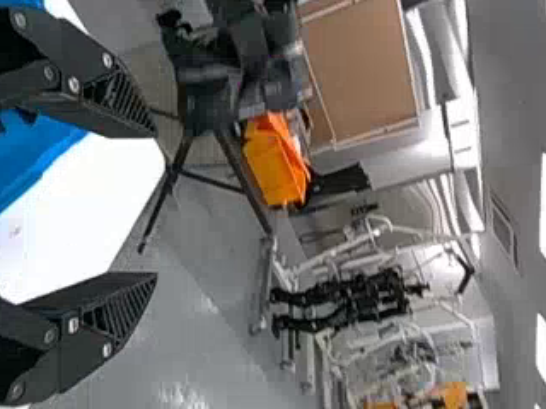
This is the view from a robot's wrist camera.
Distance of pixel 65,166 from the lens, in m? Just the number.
0.563
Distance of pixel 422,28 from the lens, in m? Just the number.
3.882
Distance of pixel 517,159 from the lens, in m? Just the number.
3.896
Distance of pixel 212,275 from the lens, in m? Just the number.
2.522
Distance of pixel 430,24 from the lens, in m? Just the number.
3.855
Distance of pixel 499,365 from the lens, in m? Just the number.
6.905
